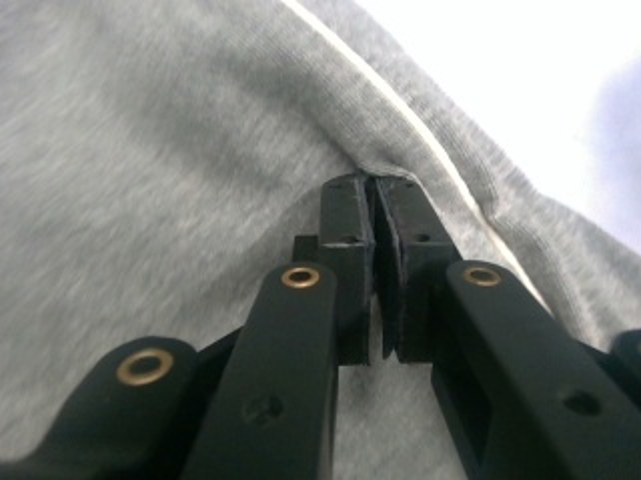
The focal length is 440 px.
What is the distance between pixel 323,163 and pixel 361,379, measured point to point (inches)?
2.3
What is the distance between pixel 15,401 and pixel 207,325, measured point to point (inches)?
1.6
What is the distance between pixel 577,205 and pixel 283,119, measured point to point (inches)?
4.6
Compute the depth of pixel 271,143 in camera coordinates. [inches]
4.8
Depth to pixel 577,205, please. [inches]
6.3
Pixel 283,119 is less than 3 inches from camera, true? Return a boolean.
False
